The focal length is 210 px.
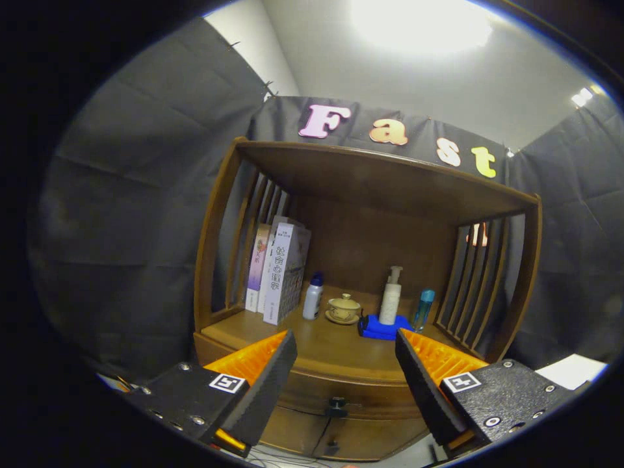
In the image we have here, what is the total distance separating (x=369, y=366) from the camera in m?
0.29

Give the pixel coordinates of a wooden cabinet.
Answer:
(372,194)

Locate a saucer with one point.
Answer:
(341,322)

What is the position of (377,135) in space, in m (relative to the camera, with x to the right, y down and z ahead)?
(0.378, -0.709, 1.147)

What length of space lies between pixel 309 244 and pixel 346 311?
0.25 metres

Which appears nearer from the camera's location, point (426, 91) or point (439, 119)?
point (439, 119)

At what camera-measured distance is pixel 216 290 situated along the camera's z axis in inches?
36.11

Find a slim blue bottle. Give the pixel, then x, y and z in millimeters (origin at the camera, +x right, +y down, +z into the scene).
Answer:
[424,309], at (280, 219, 453)

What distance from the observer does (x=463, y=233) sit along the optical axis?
502 millimetres

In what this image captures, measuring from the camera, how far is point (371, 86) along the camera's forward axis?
180.0 cm

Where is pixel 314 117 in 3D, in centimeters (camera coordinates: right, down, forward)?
(-1.8, -88.1, 121.0)

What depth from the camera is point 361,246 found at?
60.1 cm

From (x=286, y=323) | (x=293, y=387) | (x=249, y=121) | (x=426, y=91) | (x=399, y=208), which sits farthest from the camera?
(x=426, y=91)

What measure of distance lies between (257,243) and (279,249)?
0.08m

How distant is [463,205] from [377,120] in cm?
112.6

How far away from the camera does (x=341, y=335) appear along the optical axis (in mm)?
416

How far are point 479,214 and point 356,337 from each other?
0.43 meters

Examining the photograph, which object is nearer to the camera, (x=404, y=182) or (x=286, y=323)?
(x=404, y=182)

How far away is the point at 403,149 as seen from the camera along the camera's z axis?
3.602ft

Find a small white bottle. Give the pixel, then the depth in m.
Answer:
(312, 298), 0.480 m

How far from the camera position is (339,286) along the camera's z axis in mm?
599

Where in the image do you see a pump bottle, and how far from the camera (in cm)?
[389, 298], 48.7 cm

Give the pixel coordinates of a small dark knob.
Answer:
(336, 409)
